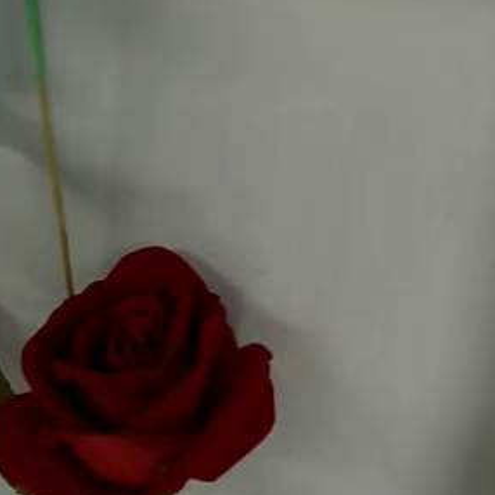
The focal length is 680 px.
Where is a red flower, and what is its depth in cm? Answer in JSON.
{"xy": [132, 404], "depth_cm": 21.2}
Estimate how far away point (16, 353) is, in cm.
29.0
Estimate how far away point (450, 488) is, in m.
0.254
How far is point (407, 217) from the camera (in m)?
0.225
